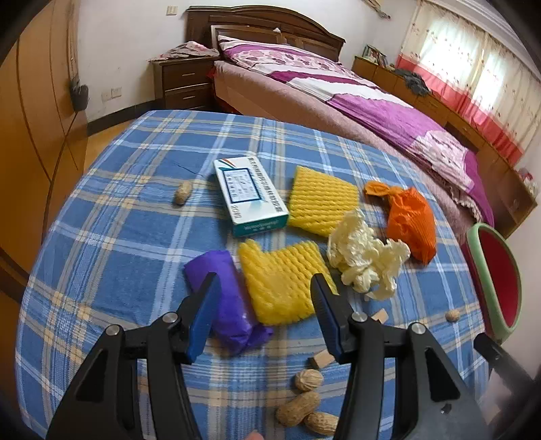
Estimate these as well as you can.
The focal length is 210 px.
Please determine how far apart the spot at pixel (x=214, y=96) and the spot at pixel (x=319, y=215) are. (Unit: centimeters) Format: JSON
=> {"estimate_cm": 161.9}
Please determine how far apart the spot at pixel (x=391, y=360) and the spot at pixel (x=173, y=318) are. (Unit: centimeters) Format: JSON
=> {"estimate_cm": 17.1}
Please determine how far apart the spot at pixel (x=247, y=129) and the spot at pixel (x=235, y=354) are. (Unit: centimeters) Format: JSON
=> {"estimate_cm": 29.7}
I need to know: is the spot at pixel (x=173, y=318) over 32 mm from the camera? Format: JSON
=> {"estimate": true}
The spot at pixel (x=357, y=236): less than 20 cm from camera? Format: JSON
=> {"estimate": true}
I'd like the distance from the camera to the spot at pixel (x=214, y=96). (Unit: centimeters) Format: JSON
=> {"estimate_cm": 137.6}
